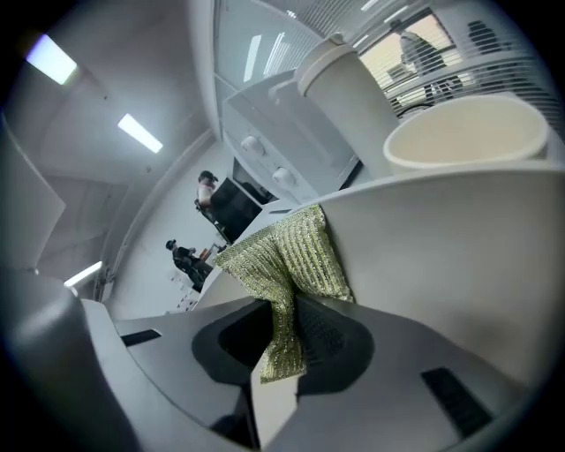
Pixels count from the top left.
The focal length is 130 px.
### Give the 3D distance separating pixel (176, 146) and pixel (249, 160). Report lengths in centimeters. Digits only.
363.2

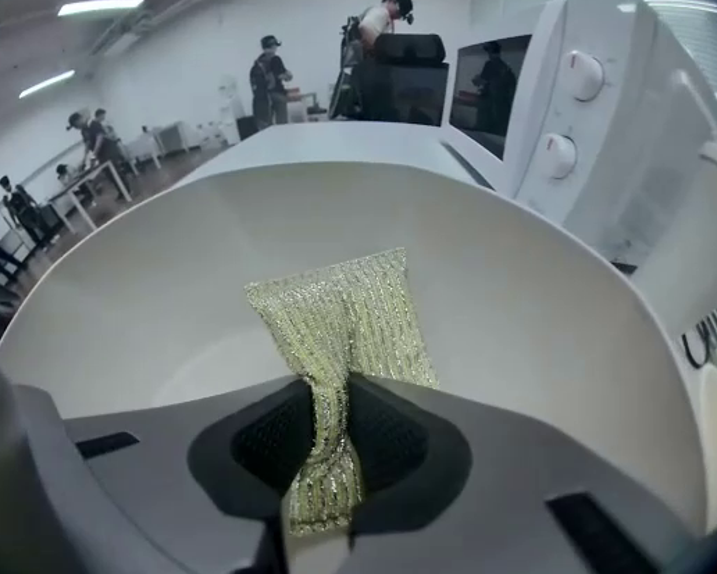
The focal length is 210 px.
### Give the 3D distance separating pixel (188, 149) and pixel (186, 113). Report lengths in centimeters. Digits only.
77.3

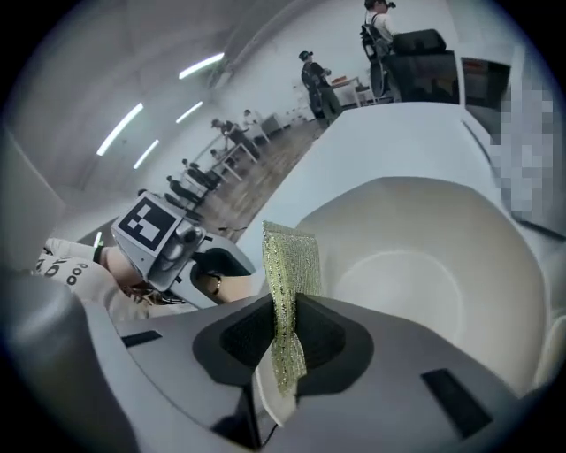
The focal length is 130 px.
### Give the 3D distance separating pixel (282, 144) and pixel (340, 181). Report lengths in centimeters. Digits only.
355.1

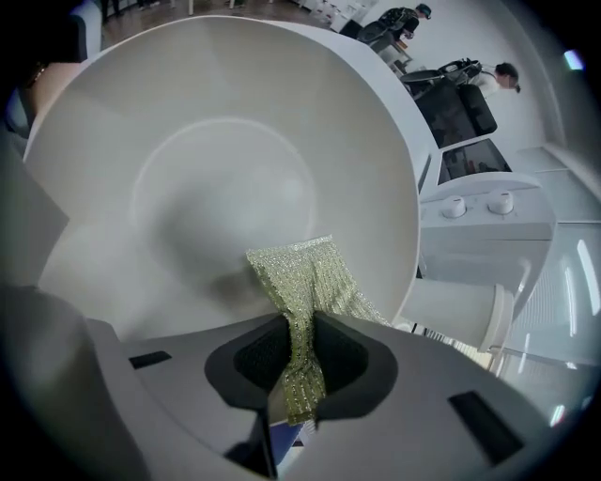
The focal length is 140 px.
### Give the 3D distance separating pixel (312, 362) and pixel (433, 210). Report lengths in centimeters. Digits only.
28.6

